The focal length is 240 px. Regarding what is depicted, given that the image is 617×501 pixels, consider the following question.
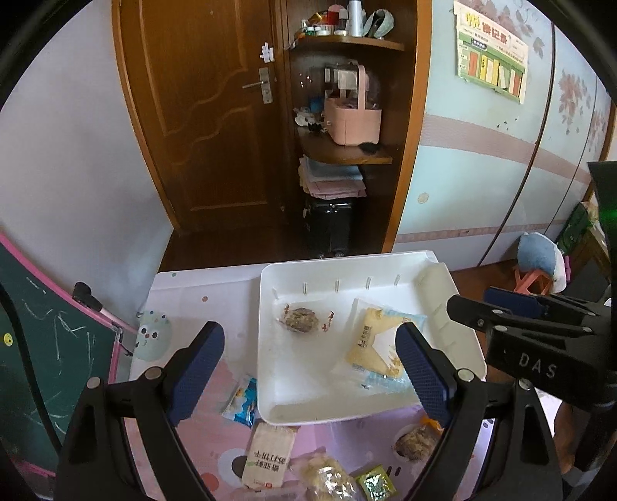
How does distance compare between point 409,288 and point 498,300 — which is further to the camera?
point 409,288

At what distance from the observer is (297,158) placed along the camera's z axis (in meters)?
1.23

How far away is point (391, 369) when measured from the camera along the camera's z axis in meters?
0.31

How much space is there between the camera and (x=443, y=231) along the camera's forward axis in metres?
0.97

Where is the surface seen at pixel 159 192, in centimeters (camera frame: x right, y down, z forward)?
(-94.9, -44.4, 127.7)

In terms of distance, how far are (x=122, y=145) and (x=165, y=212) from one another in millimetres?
595

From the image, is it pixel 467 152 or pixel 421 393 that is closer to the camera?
pixel 421 393

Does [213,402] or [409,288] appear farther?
[409,288]

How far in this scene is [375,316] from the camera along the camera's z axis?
1.215 ft

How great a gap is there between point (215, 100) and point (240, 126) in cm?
20.1

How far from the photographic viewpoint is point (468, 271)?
1257 mm

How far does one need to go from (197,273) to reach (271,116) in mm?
933

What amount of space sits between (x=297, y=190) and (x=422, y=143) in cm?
86.3

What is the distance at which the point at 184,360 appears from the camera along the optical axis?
0.08 metres

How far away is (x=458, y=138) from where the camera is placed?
618 millimetres

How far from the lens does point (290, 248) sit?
1.41 m

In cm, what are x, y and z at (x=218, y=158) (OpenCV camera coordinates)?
(-49.2, -57.5, 117.9)

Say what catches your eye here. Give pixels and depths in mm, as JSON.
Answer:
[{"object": "tablecloth", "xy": [216, 308], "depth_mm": 423}, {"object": "metal handle", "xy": [257, 84], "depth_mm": 872}, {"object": "brown wooden door", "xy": [201, 108], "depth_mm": 939}, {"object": "pink patterned tabletop", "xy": [216, 436], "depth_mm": 270}]
